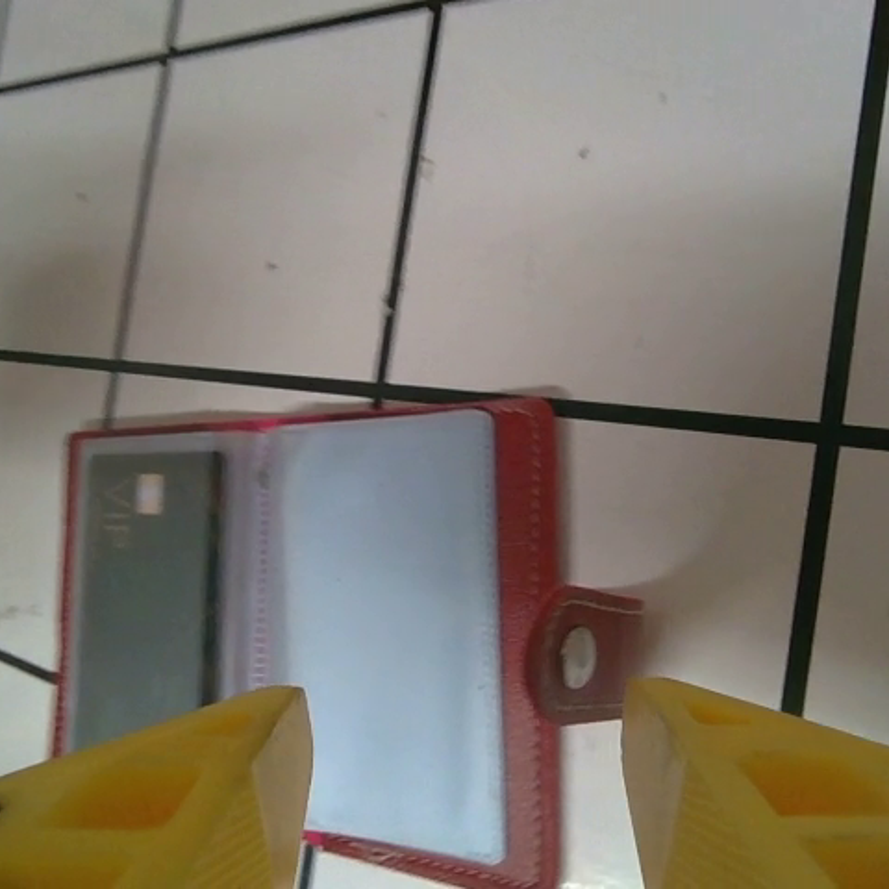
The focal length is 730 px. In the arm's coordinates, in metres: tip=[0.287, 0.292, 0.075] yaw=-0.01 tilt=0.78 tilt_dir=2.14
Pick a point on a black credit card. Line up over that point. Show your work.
Black credit card: pixel (149, 532)
Going straight down, the gripper lands at: (569, 682)
Gap right in the picture ≈ -0.133 m
Gap up in the picture ≈ 0.032 m
Picture right, in the arm's axes = (cos(yaw), sin(yaw)) = (cos(-0.01), sin(-0.01)) = (1.000, -0.010)
Picture up, in the arm's axes = (-sin(yaw), cos(yaw)) = (0.010, 1.000)
Move = gap right · picture right + gap up · picture up = -0.133 · (1.000, -0.010) + 0.032 · (0.010, 1.000) = (-0.133, 0.033) m
Target = tip + move = (0.287, 0.292) + (-0.133, 0.033) = (0.154, 0.325) m
Distance to move = √((-0.133)² + 0.033²) = 0.137 m
Lined up already (within 0.02 m)? 0.137 ≥ 0.02, so no
